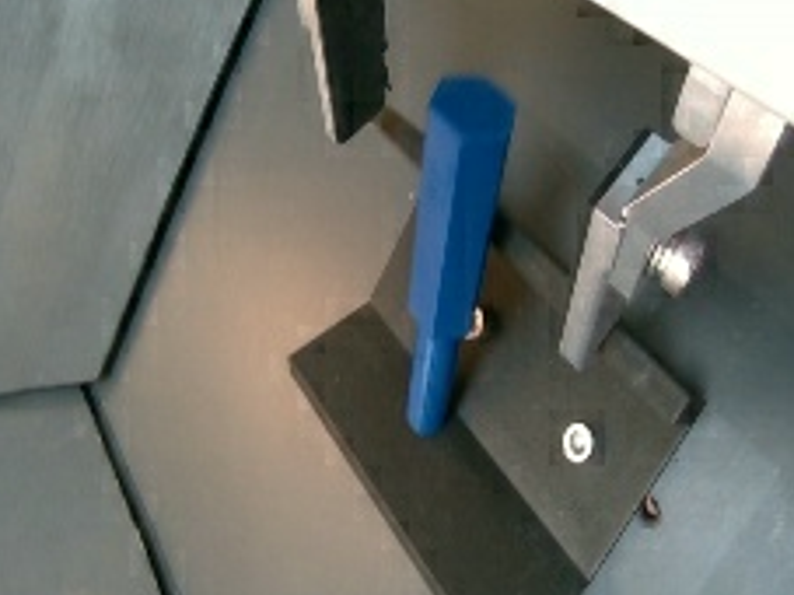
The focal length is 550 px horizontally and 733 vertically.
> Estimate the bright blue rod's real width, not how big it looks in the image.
1.9 centimetres.
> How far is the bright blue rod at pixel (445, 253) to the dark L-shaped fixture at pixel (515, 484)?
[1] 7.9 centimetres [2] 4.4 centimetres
1
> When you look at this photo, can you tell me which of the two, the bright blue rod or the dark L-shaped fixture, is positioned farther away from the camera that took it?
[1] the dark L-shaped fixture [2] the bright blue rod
1
